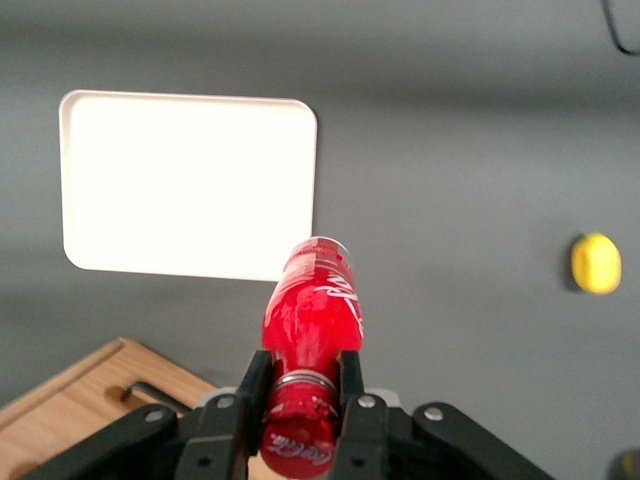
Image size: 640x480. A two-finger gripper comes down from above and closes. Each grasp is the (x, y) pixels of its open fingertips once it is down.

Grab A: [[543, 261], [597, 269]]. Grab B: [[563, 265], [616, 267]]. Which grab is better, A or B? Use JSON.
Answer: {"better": "B", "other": "finger_hits_object"}

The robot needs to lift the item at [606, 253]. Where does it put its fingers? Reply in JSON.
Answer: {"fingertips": [[560, 253], [620, 249]]}

